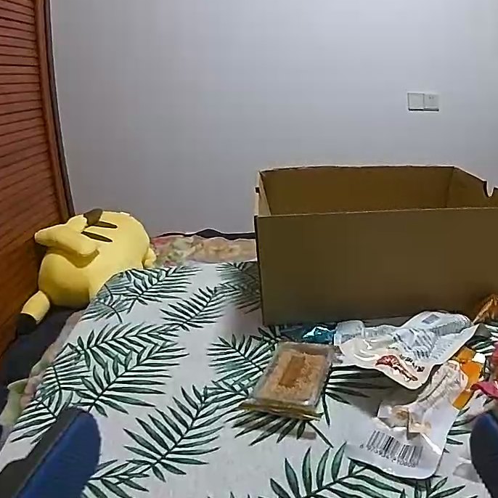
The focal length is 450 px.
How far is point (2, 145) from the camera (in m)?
0.870
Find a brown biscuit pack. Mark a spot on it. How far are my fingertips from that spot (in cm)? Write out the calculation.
Where the fingertips would meet: pixel (285, 399), depth ≈ 13.1 cm
Brown biscuit pack: pixel (294, 377), depth ≈ 36.0 cm
Forward = object depth - fingertip depth = 36.0 - 13.1 = 22.9 cm
Right of the fingertips ≈ 0.7 cm
Down from the fingertips ≈ 4.3 cm
Distance = √(forward² + right² + down²) = √(22.9² + 0.7² + 4.3²) = 23.3 cm
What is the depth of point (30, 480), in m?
0.074
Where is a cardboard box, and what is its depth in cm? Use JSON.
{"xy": [392, 252], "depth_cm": 44.3}
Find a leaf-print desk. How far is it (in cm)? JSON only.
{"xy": [160, 433], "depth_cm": 32.7}
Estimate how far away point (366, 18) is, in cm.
188.0
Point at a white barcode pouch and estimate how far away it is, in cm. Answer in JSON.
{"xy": [410, 433], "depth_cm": 29.7}
